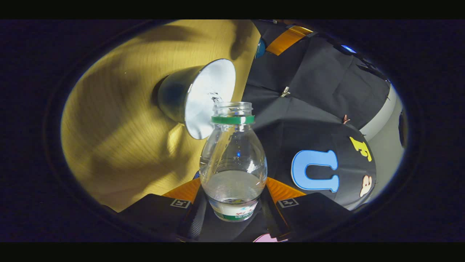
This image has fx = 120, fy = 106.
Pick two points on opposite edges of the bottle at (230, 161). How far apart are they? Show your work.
True span ≈ 5.8 cm
Opposite edges: (200, 161), (266, 161)
Span in pixels = 266 − 200 = 66 px
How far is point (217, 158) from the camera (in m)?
0.089
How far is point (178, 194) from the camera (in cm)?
8.5
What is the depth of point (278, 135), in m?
0.522
